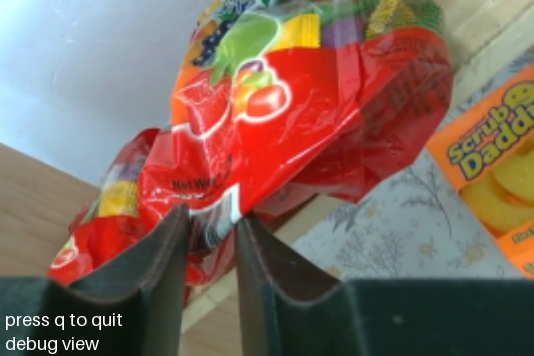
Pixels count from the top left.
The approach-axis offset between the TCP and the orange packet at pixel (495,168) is eleven centimetres.
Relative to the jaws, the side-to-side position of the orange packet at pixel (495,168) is twenty-two centimetres to the right.
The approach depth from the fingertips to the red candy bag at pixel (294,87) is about three centimetres.
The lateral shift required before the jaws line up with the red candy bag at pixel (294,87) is three centimetres to the right.
